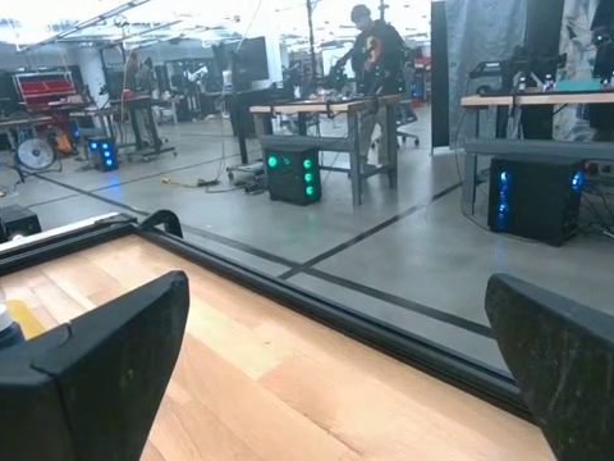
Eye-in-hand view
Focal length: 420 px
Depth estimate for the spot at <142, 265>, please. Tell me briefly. Estimated at 2.0ft.
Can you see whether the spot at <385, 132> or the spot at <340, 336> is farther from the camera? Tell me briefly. The spot at <385, 132>, it's more distant.
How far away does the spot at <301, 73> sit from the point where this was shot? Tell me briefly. About 11.8ft from the camera.
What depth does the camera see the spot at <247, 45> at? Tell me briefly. Its depth is about 12.7ft.
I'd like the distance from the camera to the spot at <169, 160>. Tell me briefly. It's roughly 16.7ft from the lens.
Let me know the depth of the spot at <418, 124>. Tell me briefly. It's 17.1ft away.
